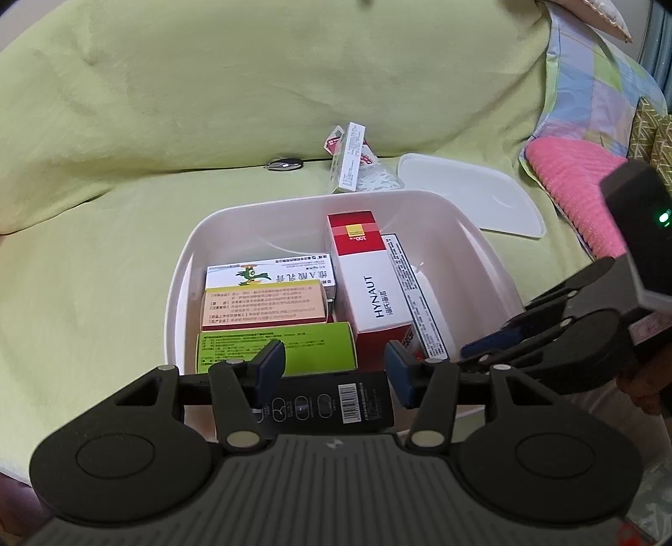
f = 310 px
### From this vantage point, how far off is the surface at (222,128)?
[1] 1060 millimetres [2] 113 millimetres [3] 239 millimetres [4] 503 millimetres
[4]

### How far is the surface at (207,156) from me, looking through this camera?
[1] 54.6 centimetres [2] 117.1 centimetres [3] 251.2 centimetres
[1]

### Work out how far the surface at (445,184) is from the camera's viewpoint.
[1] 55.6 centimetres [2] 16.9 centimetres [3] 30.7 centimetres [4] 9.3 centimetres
[1]

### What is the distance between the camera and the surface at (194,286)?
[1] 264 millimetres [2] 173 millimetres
[1]

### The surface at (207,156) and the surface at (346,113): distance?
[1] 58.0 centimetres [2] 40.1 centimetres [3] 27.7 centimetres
[3]

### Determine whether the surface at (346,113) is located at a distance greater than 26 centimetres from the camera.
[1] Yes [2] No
[1]

